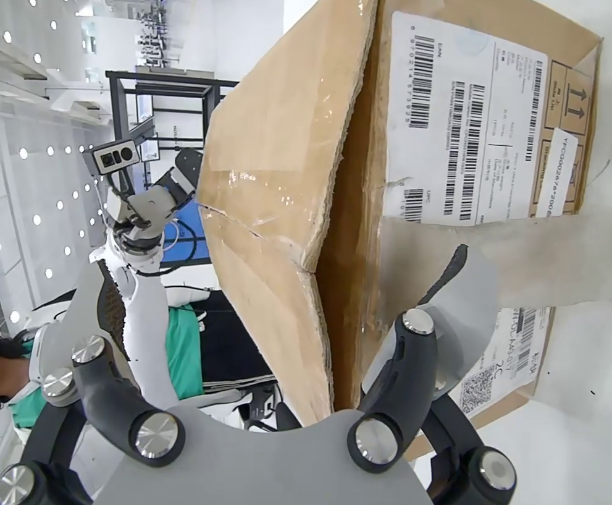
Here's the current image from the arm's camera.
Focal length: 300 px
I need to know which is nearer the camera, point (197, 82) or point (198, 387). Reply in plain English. The closer one is point (198, 387).
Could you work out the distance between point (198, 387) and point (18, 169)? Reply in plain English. The distance is about 538.6 cm.
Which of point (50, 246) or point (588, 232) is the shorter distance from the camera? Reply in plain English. Point (588, 232).
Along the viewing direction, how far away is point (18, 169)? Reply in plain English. I'd say 398.6 cm.
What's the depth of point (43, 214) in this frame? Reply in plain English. About 446.5 cm from the camera.
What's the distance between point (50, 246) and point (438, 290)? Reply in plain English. About 619.6 cm apart.
